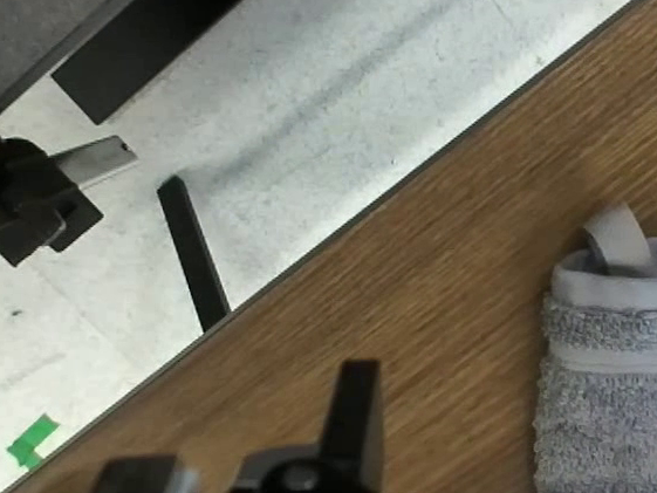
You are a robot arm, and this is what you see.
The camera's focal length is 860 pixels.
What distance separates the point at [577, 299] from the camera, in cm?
About 30.4 cm from the camera.
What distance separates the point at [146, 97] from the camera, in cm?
About 106.5 cm from the camera.
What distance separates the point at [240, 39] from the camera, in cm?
About 104.5 cm from the camera.
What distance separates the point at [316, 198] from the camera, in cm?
About 108.5 cm from the camera.
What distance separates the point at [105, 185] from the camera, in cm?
About 108.2 cm from the camera.
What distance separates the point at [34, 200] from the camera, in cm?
About 31.2 cm from the camera.
